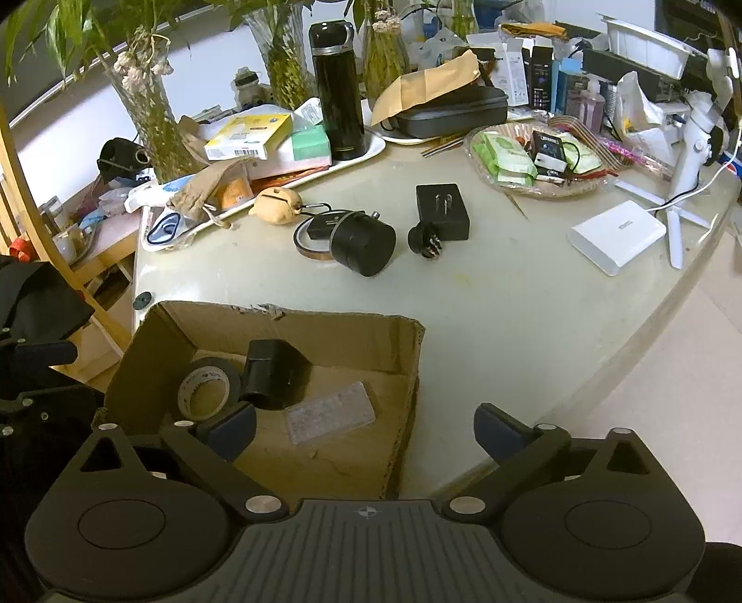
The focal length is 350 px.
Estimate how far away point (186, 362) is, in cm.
29.7
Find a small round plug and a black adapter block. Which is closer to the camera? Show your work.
Small round plug: pixel (425, 241), depth ≈ 35.2 cm
Black adapter block: pixel (274, 373), depth ≈ 26.0 cm
Compare the depths: 26.0 < 35.2
Closer: black adapter block
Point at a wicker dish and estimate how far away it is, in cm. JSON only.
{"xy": [533, 190], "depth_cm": 41.1}
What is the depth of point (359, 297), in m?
0.349
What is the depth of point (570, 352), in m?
0.279
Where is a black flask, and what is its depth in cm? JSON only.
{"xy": [338, 88], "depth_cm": 43.8}
